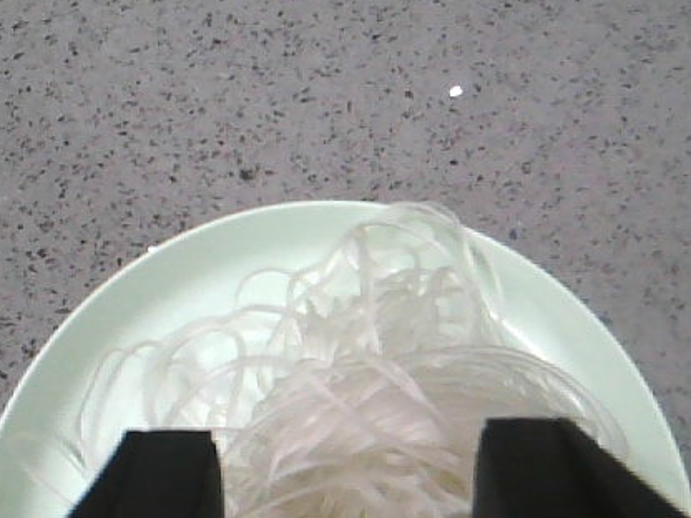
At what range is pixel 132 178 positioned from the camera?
0.27 meters

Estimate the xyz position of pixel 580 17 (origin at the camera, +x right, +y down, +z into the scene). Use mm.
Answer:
(87, -89, 306)

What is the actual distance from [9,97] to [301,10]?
10.8 cm

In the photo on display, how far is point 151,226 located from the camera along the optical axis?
0.863ft

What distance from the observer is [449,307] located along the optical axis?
243 millimetres

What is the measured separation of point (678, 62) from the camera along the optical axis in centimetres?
29.9

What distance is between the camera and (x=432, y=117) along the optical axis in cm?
28.4

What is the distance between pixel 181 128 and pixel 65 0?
7.2cm

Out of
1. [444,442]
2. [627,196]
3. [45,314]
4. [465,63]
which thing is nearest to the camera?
[444,442]

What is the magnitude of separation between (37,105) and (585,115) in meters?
0.19

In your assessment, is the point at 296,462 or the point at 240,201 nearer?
the point at 296,462

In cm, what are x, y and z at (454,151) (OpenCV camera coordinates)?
(3.7, -3.6, 27.8)

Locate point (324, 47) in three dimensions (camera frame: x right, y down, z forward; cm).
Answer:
(-0.8, -7.7, 29.6)

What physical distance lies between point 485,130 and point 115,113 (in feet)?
0.42

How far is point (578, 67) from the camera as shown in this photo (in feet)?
0.97

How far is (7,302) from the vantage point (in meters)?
0.25

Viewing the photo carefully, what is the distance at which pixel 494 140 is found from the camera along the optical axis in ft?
0.92

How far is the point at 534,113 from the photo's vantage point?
286 mm

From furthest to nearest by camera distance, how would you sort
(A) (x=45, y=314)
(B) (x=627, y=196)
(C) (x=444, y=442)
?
(B) (x=627, y=196), (A) (x=45, y=314), (C) (x=444, y=442)

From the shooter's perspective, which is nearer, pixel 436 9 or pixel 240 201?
pixel 240 201

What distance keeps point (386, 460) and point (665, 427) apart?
0.08m

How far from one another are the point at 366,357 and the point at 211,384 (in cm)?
5.0

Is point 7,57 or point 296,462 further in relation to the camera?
point 7,57
